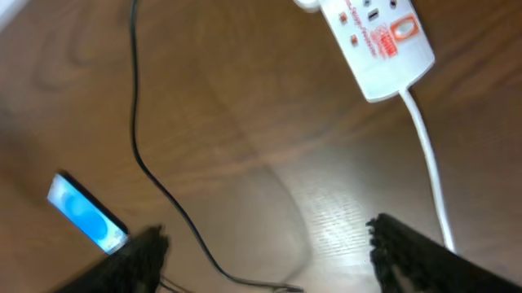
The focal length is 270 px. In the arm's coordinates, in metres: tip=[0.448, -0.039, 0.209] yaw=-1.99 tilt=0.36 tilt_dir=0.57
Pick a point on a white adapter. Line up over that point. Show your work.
White adapter: at (376, 27)
Where the gripper would land: (317, 133)
Error right in the picture ≈ 0.048 m
Error up in the picture ≈ 0.104 m
Picture right, in the arm's axes = (cos(yaw), sin(yaw)) = (cos(-1.99), sin(-1.99)) = (-0.407, -0.913)
Picture up, in the arm's axes = (-sin(yaw), cos(yaw)) = (0.913, -0.407)
Move = error right × picture right + error up × picture up = 0.048 × (-0.407, -0.913) + 0.104 × (0.913, -0.407) = (0.075, -0.086) m
Target = tip + move = (0.448, -0.039) + (0.075, -0.086) = (0.523, -0.125) m
Length of the move = √(0.075² + (-0.086)²) = 0.114 m
Lined up already (within 0.02 m)? 0.114 ≥ 0.02, so no
